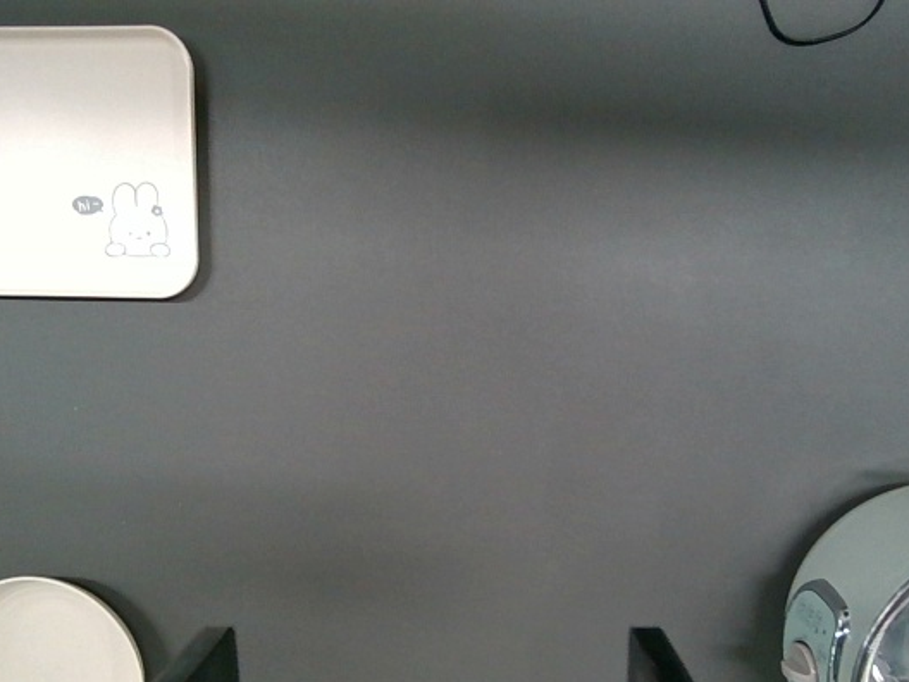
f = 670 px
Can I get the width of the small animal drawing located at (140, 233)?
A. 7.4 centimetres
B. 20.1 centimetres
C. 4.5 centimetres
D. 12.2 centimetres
C. 4.5 centimetres
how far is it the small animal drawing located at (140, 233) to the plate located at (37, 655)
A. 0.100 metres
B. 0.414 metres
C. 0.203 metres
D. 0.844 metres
B. 0.414 metres
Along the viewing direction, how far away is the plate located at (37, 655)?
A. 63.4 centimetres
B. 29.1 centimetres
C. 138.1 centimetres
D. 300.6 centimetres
A. 63.4 centimetres
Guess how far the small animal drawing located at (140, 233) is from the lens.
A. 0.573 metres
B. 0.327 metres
A. 0.573 metres
